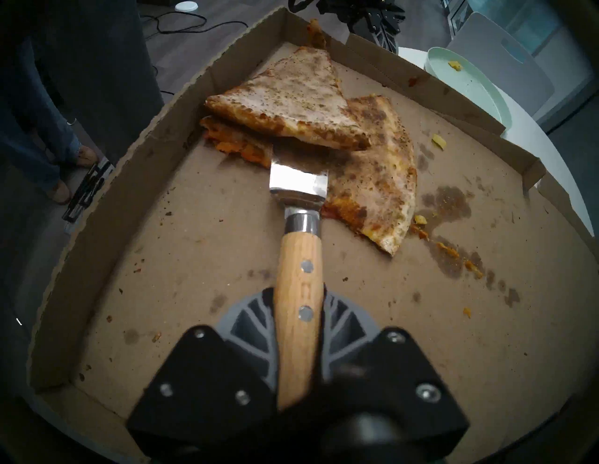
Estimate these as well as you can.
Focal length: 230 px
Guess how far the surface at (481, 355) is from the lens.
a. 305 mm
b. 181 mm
b
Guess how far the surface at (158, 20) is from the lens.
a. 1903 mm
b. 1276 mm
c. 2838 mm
b
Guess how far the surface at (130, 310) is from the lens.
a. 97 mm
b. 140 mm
b
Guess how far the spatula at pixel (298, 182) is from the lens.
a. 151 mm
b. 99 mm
a
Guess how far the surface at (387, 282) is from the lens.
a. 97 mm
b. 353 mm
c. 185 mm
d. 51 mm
c
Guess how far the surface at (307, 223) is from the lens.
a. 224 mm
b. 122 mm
b
